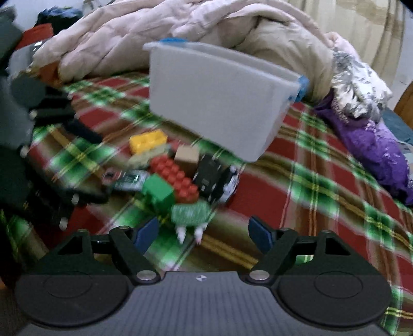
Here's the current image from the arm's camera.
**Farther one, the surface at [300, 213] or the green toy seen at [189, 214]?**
The surface at [300, 213], by depth.

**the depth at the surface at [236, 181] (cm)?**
Roughly 23.0 centimeters from the viewpoint.

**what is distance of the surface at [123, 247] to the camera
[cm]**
It's roughly 7.3 centimeters from the lens.

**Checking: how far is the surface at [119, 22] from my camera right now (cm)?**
It's roughly 45.6 centimeters from the lens.

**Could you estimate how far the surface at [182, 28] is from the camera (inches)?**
Its depth is about 19.1 inches.

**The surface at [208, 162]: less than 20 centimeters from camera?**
no

